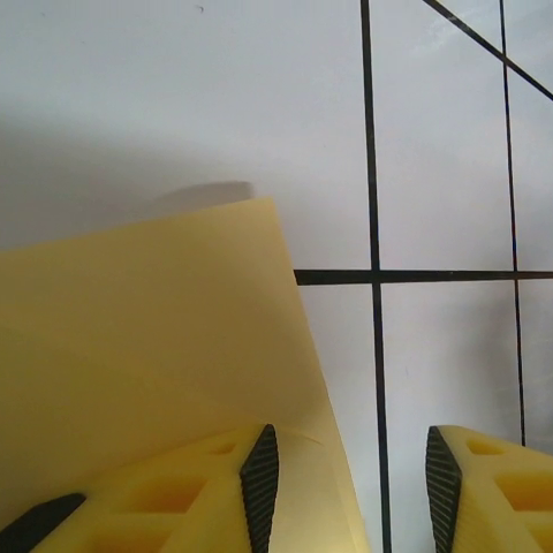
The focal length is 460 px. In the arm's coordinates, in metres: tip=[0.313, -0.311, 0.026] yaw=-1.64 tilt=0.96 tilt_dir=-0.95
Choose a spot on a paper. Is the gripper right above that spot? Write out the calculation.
Paper: pixel (139, 346)
Where the gripper would land: (294, 431)
Gap right in the image ≈ -0.036 m
Gap up in the image ≈ 0.021 m
Image right, in the arm's axes = (cos(yaw), sin(yaw)) = (cos(-1.64), sin(-1.64)) = (-0.069, -0.998)
Image up, in the arm's axes = (-sin(yaw), cos(yaw)) = (0.998, -0.069)
Move = gap right * image right + gap up * image up = -0.036 * (-0.069, -0.998) + 0.021 * (0.998, -0.069) = (0.023, 0.034) m
New position = tip + move = (0.313, -0.311) + (0.023, 0.034) = (0.336, -0.277) m
Length of the move = sqrt(0.023^2 + 0.034^2) = 0.041 m
Lined up (within 0.02 m)? 0.041 >= 0.02, so no
